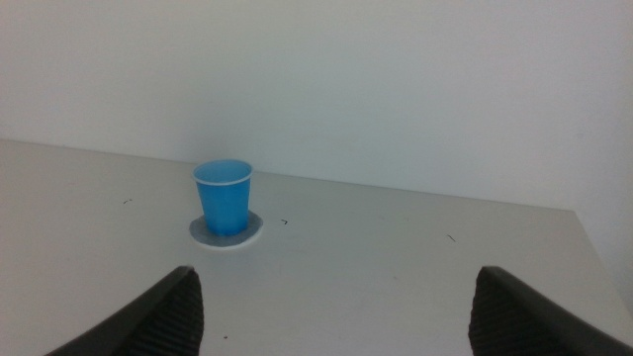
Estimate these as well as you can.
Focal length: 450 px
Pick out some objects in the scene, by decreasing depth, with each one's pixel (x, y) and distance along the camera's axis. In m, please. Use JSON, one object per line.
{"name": "gray round coaster", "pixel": [201, 234], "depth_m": 0.538}
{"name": "blue plastic cup", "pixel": [223, 186], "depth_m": 0.502}

